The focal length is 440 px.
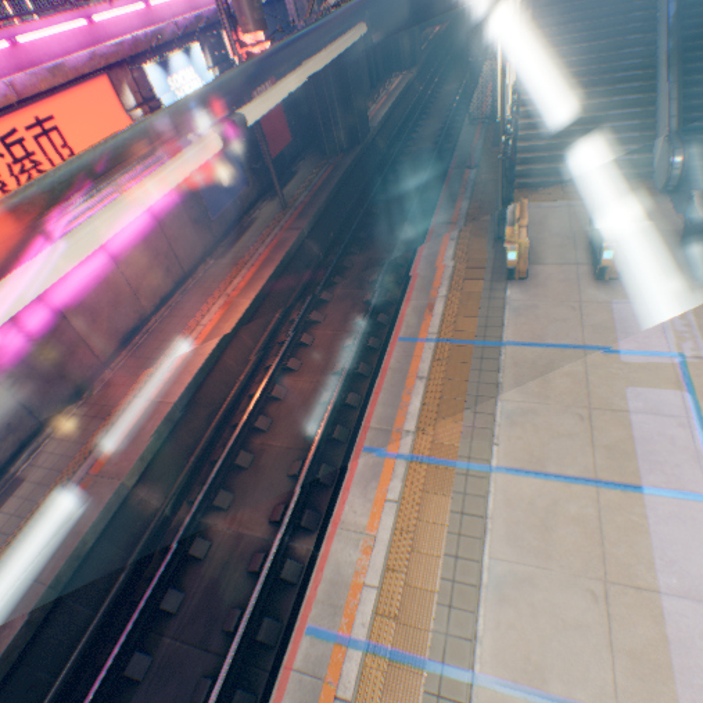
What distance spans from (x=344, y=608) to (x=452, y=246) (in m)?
9.80

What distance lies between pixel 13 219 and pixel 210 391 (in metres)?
10.6

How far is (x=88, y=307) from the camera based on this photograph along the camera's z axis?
1106cm

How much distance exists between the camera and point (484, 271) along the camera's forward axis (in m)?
11.7

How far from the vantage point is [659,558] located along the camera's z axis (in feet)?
19.9

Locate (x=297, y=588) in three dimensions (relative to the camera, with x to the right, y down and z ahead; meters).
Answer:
(-0.96, 4.24, 8.01)

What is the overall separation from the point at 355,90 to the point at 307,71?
64.9 ft

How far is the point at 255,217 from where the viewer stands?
17141 mm

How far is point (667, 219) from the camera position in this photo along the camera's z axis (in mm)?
11637

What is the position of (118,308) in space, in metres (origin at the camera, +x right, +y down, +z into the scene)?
(-6.21, -1.16, 11.91)

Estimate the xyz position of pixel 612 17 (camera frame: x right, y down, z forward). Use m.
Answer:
(8.61, -11.04, 14.42)

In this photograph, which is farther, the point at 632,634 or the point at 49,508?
the point at 49,508

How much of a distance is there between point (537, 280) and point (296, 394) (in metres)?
6.70

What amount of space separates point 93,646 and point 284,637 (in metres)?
3.61

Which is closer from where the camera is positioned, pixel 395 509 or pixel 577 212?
pixel 395 509

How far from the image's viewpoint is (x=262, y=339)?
1311 cm

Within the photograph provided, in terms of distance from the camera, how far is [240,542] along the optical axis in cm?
887

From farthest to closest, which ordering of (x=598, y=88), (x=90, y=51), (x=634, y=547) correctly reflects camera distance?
1. (x=598, y=88)
2. (x=90, y=51)
3. (x=634, y=547)

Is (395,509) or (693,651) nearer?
(693,651)

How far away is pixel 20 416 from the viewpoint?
9.73 metres

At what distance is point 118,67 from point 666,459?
1488 centimetres

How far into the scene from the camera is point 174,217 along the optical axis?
1356cm

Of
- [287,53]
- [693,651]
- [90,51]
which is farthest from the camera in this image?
[90,51]
